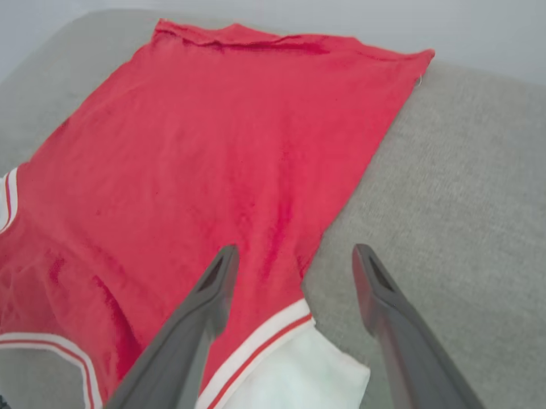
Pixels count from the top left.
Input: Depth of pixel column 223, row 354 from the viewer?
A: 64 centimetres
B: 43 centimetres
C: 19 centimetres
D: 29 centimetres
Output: C: 19 centimetres
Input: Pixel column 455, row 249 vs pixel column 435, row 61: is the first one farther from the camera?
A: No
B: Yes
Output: A: No
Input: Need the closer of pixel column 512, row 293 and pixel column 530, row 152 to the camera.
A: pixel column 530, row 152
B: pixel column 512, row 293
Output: B: pixel column 512, row 293
